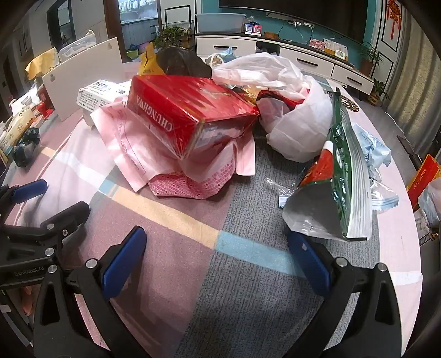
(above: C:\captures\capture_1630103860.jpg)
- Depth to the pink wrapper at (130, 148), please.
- 4.1 inches
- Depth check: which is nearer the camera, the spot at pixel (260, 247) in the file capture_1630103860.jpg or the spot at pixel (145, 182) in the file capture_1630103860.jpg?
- the spot at pixel (260, 247) in the file capture_1630103860.jpg
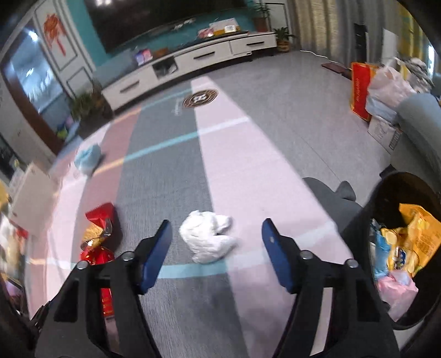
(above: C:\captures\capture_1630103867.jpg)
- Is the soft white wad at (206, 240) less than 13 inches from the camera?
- yep
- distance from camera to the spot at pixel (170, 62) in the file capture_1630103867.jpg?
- 55.7 inches
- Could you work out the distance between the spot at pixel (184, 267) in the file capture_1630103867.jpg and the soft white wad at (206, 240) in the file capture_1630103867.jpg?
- 1.9 inches
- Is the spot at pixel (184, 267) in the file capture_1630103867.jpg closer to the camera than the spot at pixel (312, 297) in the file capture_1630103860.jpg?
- nope
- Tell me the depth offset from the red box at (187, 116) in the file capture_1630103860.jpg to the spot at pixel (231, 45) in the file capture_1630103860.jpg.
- 48.1 inches
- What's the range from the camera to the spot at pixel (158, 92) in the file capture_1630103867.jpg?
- 63.2 inches
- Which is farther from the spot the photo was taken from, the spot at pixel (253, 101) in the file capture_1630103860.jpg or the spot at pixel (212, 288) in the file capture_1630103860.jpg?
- the spot at pixel (253, 101) in the file capture_1630103860.jpg
